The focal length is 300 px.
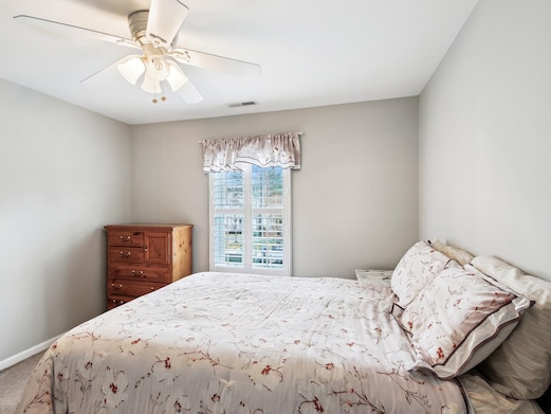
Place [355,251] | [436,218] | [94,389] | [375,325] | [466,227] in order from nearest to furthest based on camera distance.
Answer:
1. [94,389]
2. [375,325]
3. [466,227]
4. [436,218]
5. [355,251]

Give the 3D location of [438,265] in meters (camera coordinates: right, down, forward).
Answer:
(0.89, 0.32, 1.72)

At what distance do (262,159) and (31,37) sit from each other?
2.23 m

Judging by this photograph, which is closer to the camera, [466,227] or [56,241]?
[466,227]

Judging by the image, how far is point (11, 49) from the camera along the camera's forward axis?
79.6 inches

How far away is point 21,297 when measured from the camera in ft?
8.52

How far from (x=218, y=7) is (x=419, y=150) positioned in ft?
7.76

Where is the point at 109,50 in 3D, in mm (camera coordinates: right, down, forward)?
(-1177, -1103, 2084)

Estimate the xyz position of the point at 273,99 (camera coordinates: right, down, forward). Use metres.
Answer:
(-0.03, -1.12, 3.16)

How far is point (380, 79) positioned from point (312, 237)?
5.58 ft

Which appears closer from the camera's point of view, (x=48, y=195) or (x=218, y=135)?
(x=48, y=195)

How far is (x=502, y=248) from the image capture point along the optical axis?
1510mm

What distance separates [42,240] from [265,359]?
2.74 meters

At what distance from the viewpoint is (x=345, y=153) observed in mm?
3376

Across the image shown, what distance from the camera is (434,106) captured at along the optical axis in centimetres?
265

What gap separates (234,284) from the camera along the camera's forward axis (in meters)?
2.41

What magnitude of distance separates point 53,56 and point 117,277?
228cm

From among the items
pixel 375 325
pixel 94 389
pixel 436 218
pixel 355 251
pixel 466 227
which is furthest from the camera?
pixel 355 251

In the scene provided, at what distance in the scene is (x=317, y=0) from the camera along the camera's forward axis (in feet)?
5.55

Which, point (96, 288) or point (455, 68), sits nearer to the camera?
point (455, 68)

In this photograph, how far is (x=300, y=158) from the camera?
346 cm

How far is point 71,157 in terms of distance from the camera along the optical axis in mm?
3104

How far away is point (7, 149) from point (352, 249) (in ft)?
11.2
